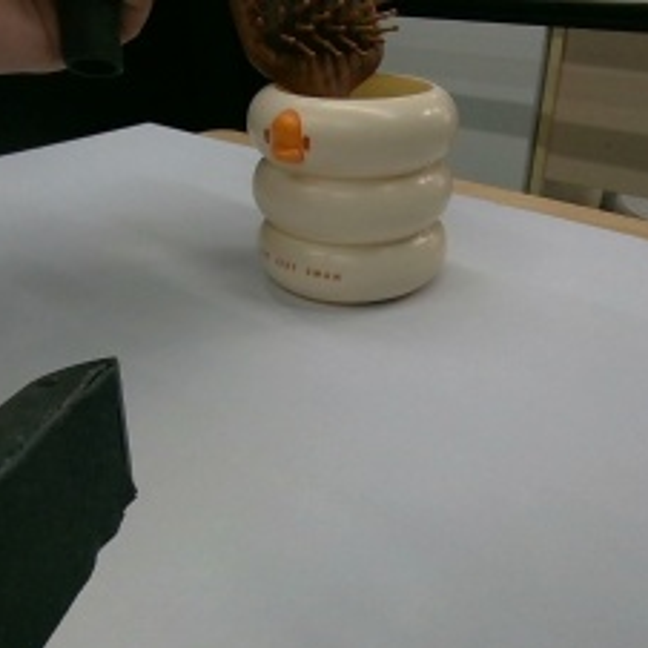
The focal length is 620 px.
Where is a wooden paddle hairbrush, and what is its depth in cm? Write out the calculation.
Pixel: (313, 38)
Edge pixels: (245, 48), (382, 48)
Apparent size = 382 - 245 = 137 px
Real size: about 6.8 cm
Depth = focal length * real size / apparent size = 620 * 6.8 / 137 = 30.8 cm
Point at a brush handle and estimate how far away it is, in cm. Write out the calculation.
Pixel: (87, 50)
Edge pixels: (61, 38), (118, 38)
Apparent size = 118 - 61 = 57 px
Real size: about 2.4 cm
Depth = focal length * real size / apparent size = 620 * 2.4 / 57 = 26.1 cm
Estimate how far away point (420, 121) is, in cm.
28.0
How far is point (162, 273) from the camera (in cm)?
35.1
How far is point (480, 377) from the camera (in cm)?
26.8
